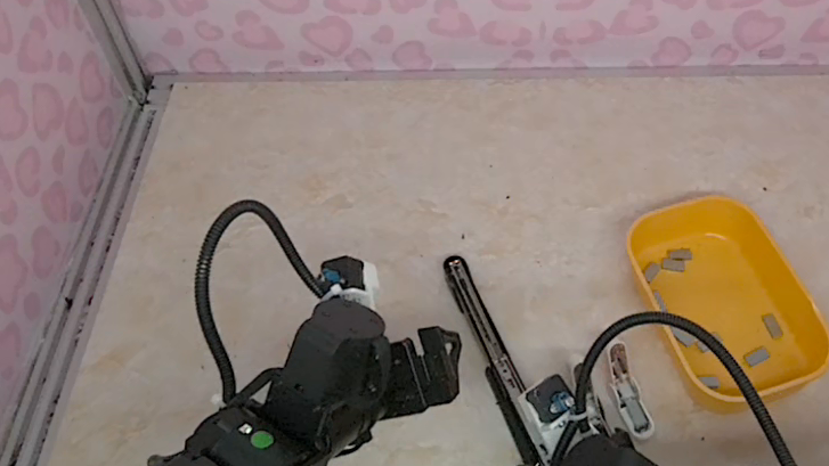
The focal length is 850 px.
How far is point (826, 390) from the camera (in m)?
0.923
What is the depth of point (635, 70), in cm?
126.7
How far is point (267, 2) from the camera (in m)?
1.175
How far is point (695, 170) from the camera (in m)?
1.131
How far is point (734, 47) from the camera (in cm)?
124.9
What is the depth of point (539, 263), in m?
1.031
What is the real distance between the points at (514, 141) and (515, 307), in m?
0.254
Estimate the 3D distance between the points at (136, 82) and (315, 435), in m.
0.803
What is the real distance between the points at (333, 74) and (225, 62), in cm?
15.9
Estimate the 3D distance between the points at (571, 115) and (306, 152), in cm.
36.9
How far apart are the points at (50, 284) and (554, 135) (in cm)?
67.1
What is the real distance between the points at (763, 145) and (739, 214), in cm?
18.7
